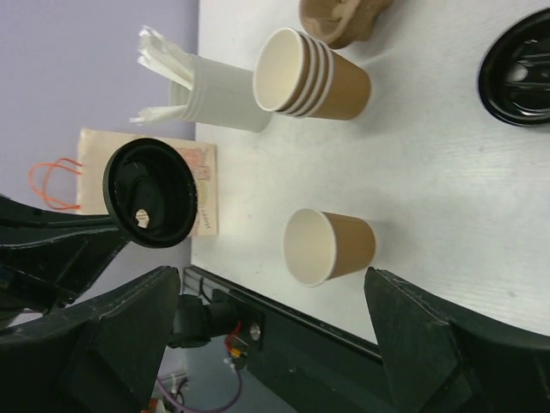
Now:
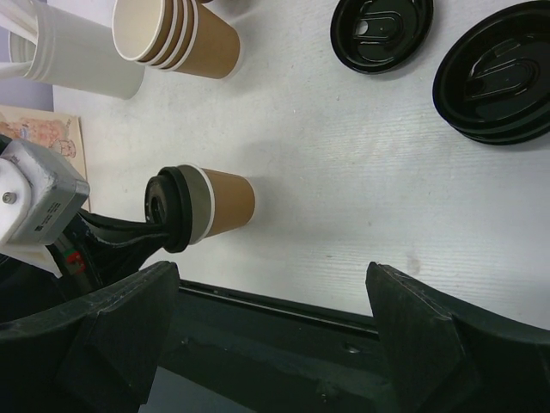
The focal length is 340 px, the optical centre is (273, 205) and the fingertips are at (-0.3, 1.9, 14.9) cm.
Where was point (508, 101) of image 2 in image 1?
out of view
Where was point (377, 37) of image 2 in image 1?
[539, 84]
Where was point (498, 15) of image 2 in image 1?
out of view
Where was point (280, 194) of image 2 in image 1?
[404, 241]
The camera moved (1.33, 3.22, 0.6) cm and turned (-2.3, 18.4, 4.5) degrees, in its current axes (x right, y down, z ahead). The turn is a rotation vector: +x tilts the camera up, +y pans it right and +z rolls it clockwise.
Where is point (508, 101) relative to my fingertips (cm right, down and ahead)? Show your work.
Same point in image 1: out of view, so can't triangulate
Depth by eye ≈ 22.0 cm
Right of the camera ≈ 15.5 cm
Down from the camera ≈ -6.9 cm
Offset = (right, down, depth) − fingertips = (15.5, -6.9, 22.0) − (-0.3, 1.9, 14.9) = (15.8, -8.8, 7.1) cm
Would the fingertips close on that exact spot? no
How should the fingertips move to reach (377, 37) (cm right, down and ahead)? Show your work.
Same point in image 1: (539, 84)
Lens distortion: small
With the camera's turn undone = (539, 84) rotated by (2.3, -18.4, -4.5) degrees = (388, 76)
Shift in y = 76 − 37 = 39 px
Pixels from centre = 76 − 205 = -129 px
Depth = (focal length × move down − pixels from centre × move ahead) ÷ shift = (340 × 3.22 − (-129) × 0.6) ÷ 39 = (1094.8 − (-77.4)) ÷ 39 = 1172.2 ÷ 39 = 30.1 cm
Right of the camera ≈ 9.3 cm
Down from the camera ≈ -15.1 cm
Offset = (right, down, depth) − fingertips = (9.3, -15.1, 30.1) − (-0.3, 1.9, 14.9) = (9.6, -17.0, 15.2) cm
Would the fingertips close on that exact spot? no
